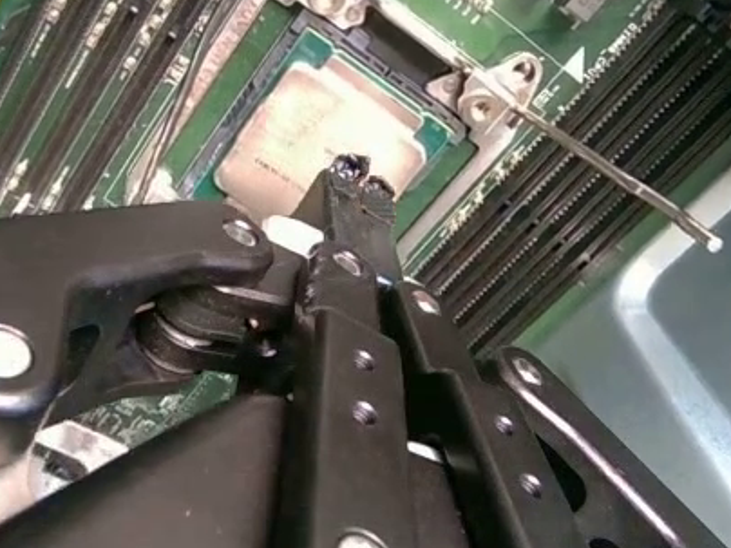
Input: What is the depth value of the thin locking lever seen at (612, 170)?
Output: approx. 0.188 metres
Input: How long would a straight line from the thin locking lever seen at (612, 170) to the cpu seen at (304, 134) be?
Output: approx. 0.079 metres
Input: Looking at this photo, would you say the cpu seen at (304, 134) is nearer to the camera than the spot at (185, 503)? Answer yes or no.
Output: no
